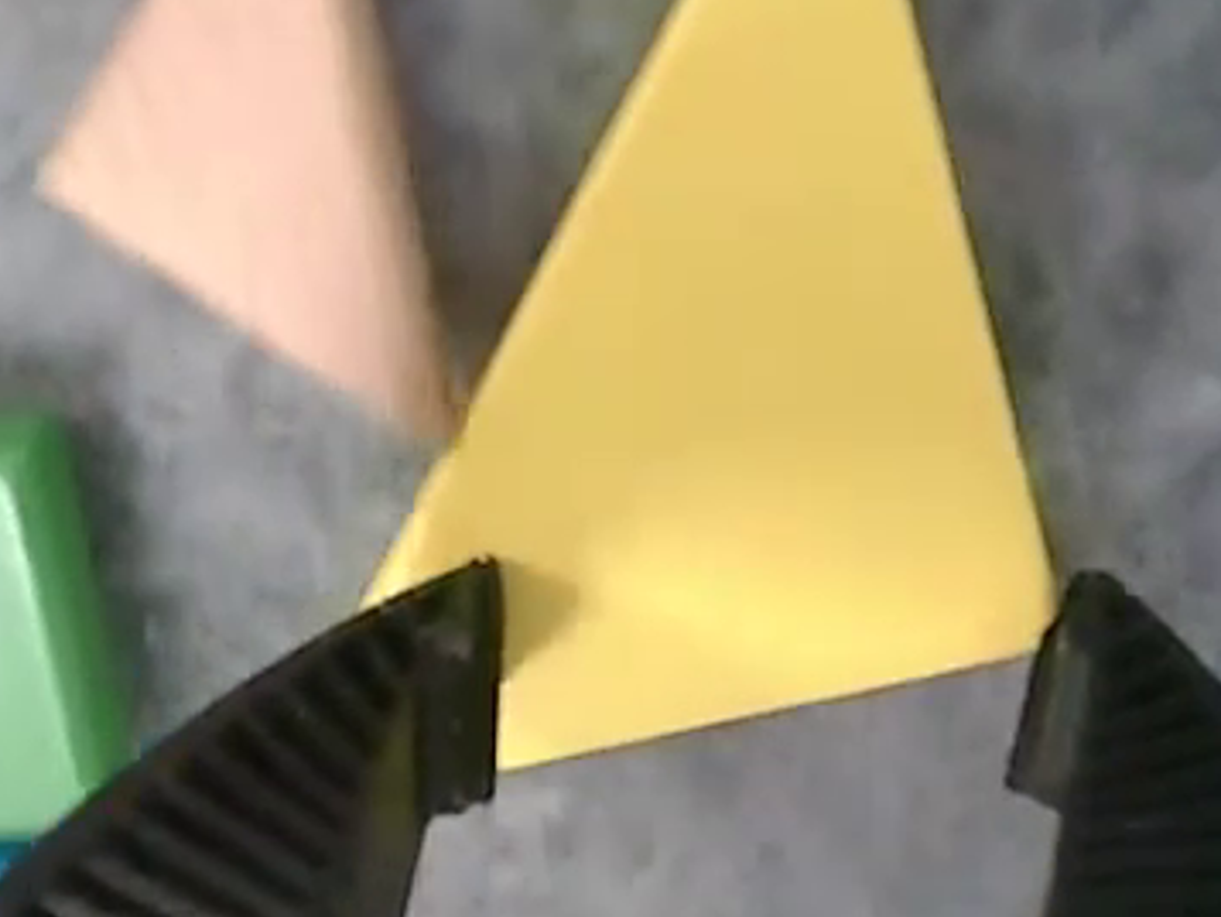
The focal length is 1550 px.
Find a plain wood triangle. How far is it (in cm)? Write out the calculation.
Pixel: (230, 145)
Edges: (54, 156), (386, 91)
Apparent size = sqrt((386 - 54)^2 + (156 - 91)^2) = 338 px
True size ≈ 2.3 cm
Depth = focal length * true size / apparent size = 1550 * 2.3 / 338 = 10.5 cm
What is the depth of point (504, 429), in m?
0.114
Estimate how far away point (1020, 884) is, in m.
0.133
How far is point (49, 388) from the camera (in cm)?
11.6
